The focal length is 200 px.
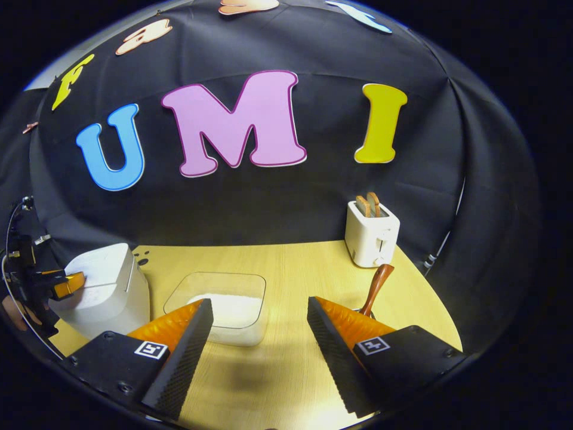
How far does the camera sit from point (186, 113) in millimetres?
381

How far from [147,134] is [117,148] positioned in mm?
128

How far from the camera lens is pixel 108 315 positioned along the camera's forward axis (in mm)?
182

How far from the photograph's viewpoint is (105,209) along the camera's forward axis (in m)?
0.507

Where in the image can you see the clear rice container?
[227,310]

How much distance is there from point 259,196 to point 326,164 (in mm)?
227

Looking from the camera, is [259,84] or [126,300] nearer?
[126,300]

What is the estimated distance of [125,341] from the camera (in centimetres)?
4.6

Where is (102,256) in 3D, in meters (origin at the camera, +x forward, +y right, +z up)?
(0.308, -0.461, -0.120)

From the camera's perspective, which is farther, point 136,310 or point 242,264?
point 242,264

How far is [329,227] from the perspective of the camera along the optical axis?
675 millimetres

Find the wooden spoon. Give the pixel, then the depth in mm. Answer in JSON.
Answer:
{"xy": [375, 288], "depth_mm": 286}

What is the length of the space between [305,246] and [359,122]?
50.4 cm

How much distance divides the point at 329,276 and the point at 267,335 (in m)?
0.263

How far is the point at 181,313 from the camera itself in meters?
0.100

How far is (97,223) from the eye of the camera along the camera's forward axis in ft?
1.738

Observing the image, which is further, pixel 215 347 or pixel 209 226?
pixel 209 226

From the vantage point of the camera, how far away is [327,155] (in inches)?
20.24

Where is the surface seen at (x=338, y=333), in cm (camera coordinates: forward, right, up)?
(8.7, 3.3, -7.5)
